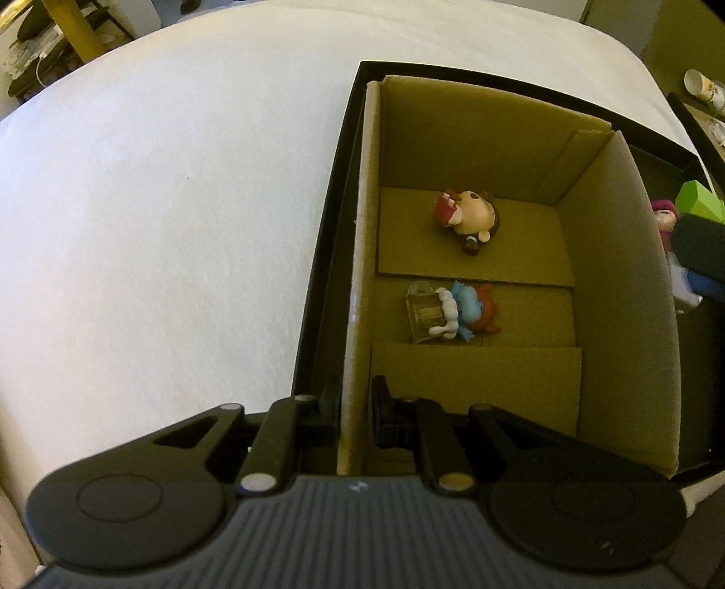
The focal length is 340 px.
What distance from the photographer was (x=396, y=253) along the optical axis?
0.643 ft

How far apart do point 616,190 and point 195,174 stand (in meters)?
0.295

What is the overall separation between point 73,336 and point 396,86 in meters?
0.294

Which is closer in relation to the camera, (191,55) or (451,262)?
(451,262)

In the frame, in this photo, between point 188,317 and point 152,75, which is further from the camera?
point 152,75

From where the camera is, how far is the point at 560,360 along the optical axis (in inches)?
6.81

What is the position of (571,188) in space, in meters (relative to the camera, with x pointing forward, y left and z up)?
(0.184, -0.143, 0.076)

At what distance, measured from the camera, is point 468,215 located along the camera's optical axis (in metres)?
0.182

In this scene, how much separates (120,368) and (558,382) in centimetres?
28.9

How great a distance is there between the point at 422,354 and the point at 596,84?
1.239ft

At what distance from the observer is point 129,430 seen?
0.606 feet

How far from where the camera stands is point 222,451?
0.071 m

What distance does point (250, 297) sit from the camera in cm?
20.5

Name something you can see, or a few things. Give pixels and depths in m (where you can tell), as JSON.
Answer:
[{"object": "black tray", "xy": [326, 253], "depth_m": 0.205}, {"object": "clear stand", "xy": [424, 320]}, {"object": "cardboard box", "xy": [616, 281], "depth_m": 0.149}, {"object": "white bed", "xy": [158, 226], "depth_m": 0.227}]

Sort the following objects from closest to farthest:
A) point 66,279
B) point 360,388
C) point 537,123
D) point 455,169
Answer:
point 360,388 < point 537,123 < point 455,169 < point 66,279

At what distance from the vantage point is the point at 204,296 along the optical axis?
20.8 cm

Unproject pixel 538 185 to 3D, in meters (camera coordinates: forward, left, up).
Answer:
(0.188, -0.118, 0.076)

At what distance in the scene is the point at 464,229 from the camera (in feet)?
0.611
